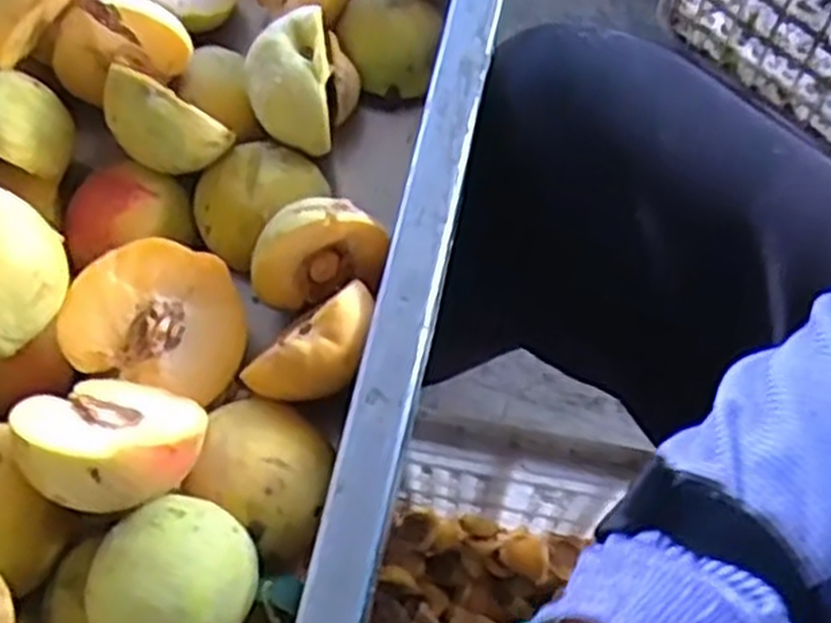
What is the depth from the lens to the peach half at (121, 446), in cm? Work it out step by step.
Edge pixels: (8, 426), (207, 426)
True size across the line of sight ≈ 7.1 cm
Size in pixels = 207 - 8 = 199 px
Focal length ≈ 910 px
Distance = focal length · true size / size in pixels = 910 · 7.1 / 199 = 32.5 cm
